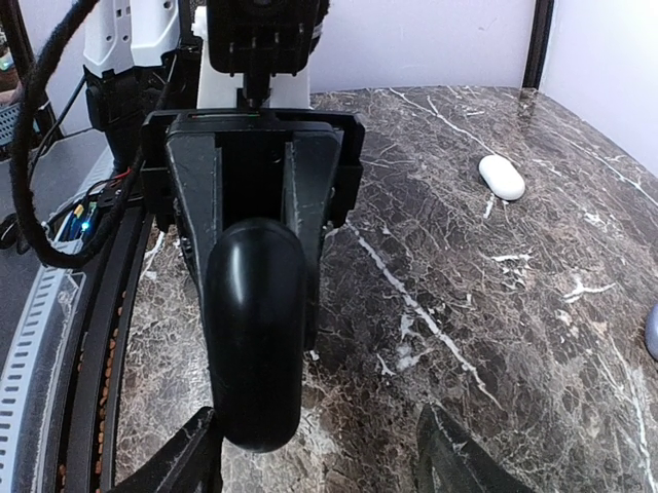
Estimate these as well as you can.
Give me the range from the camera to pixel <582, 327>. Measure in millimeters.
~216 millimeters.

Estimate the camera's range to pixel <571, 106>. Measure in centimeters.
~55.5 centimeters.

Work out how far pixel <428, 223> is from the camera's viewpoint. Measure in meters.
~0.308 meters.

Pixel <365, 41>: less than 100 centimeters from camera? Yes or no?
Yes.

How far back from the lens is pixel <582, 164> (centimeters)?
~38.4 centimeters.

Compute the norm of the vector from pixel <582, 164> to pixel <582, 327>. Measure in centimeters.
~29.1 centimeters.

